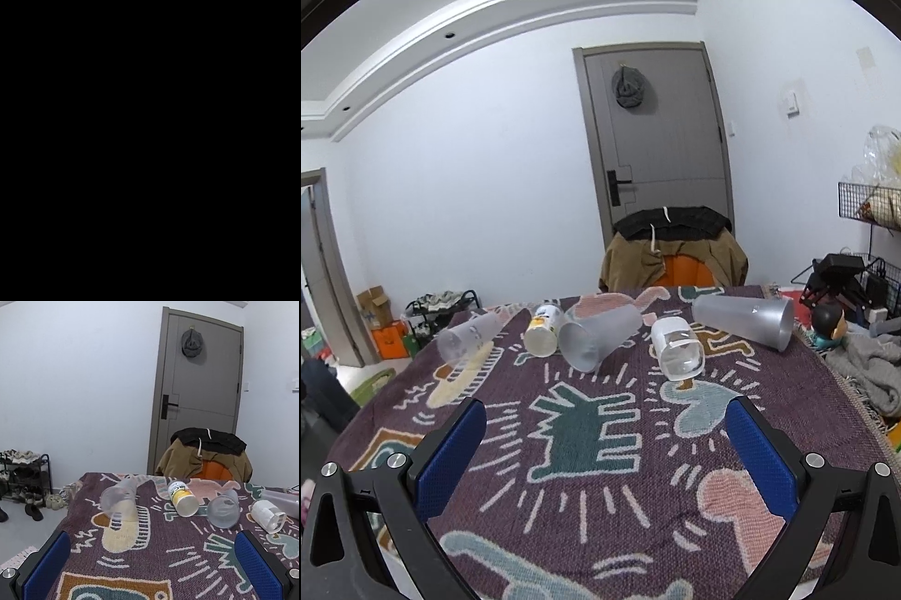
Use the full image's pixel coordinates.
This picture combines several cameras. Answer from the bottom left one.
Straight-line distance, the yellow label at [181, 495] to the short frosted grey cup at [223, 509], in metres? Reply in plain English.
The estimated distance from the short frosted grey cup at [223, 509] to the yellow label at [181, 495] is 0.121 m.
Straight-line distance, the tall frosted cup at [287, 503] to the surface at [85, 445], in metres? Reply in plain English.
The estimated distance from the surface at [85, 445] to the tall frosted cup at [287, 503] is 1.731 m.
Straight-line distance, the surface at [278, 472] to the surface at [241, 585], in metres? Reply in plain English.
The estimated distance from the surface at [241, 585] to the surface at [278, 472] is 1.226 m.
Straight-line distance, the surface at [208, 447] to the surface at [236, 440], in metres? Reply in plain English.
The estimated distance from the surface at [236, 440] to the surface at [208, 447] is 0.194 m.
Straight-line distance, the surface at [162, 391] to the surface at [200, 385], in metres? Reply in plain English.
The estimated distance from the surface at [200, 385] to the surface at [162, 391] is 0.370 m.
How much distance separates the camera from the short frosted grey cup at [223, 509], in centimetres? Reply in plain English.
The short frosted grey cup at [223, 509] sits 46.7 cm from the camera.
